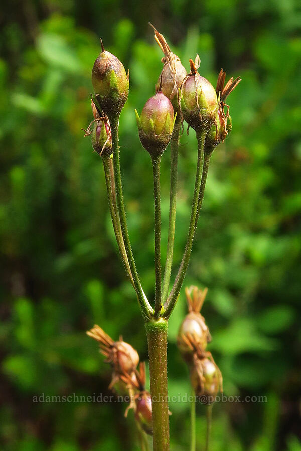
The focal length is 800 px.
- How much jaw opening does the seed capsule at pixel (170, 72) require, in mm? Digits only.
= 4
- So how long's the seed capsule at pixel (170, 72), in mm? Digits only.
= 15
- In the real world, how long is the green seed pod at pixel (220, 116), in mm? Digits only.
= 13
